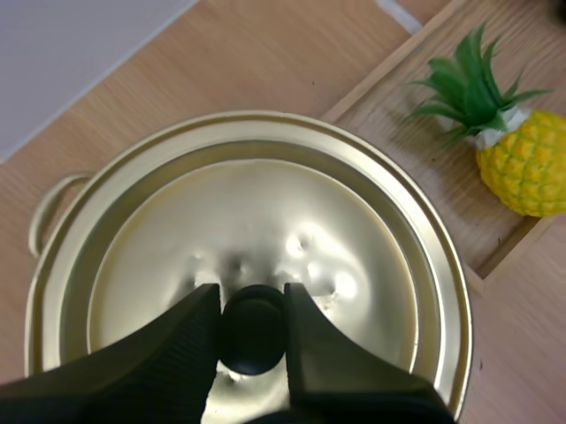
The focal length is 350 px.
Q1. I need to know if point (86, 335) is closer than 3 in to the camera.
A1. no

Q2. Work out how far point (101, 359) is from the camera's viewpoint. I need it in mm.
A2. The camera is 70 mm from point (101, 359).

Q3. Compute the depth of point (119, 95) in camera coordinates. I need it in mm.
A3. Somewhere near 265 mm.

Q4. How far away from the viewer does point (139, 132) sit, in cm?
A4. Close to 26.0 cm.

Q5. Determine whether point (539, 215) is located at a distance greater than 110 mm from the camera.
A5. yes

